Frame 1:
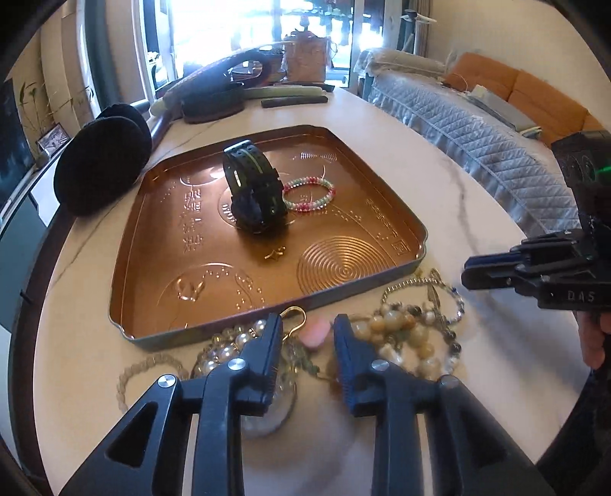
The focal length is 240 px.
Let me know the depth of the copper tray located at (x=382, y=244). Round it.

around 18 cm

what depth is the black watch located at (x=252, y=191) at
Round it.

around 16 cm

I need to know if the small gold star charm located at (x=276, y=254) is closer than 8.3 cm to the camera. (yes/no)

no

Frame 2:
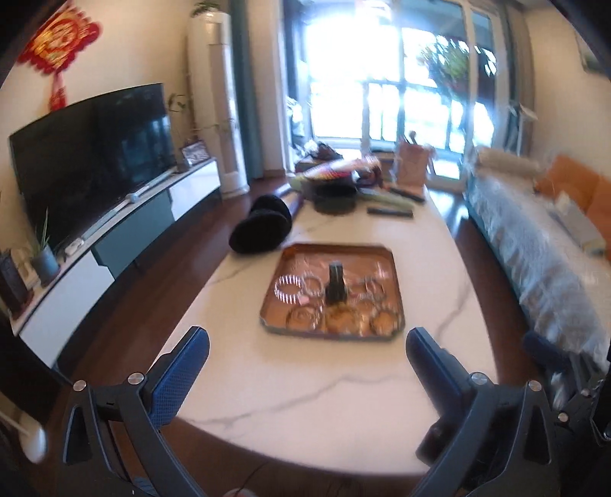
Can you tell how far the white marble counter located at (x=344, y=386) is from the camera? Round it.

around 30 cm

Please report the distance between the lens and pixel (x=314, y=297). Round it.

around 44 cm

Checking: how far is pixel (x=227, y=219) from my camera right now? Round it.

around 164 cm

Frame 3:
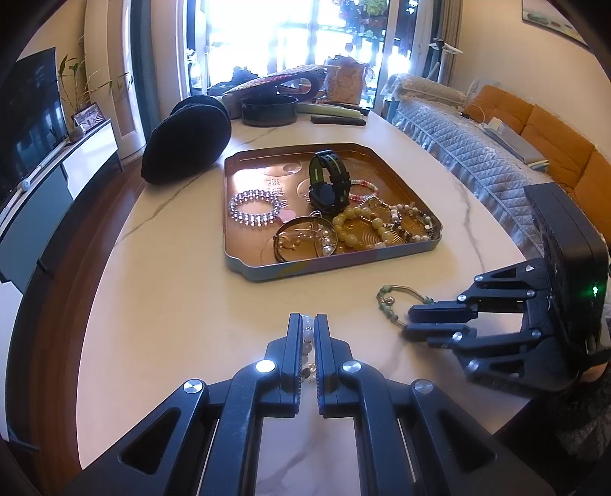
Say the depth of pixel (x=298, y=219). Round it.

around 25 cm

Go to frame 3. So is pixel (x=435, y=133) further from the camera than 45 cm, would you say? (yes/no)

yes

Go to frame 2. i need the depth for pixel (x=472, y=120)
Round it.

around 155 cm

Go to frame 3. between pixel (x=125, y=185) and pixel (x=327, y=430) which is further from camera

pixel (x=125, y=185)

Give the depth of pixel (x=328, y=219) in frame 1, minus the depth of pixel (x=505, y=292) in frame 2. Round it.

-67 cm

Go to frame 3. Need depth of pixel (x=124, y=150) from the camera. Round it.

around 117 cm

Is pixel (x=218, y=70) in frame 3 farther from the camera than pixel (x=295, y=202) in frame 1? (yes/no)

yes

